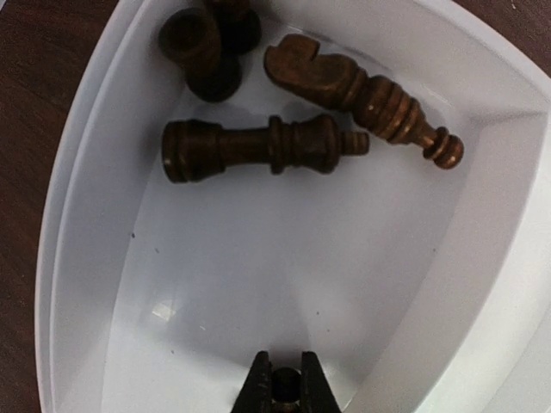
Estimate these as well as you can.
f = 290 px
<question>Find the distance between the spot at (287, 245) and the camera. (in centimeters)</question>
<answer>about 9.0 centimeters</answer>
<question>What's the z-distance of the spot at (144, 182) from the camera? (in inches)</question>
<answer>about 3.3 inches</answer>
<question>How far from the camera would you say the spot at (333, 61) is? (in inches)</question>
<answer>about 2.7 inches</answer>
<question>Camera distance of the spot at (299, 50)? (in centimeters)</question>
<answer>about 7.0 centimeters</answer>
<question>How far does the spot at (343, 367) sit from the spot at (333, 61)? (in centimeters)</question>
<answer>about 10.1 centimeters</answer>
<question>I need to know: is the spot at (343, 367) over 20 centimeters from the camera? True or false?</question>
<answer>false</answer>
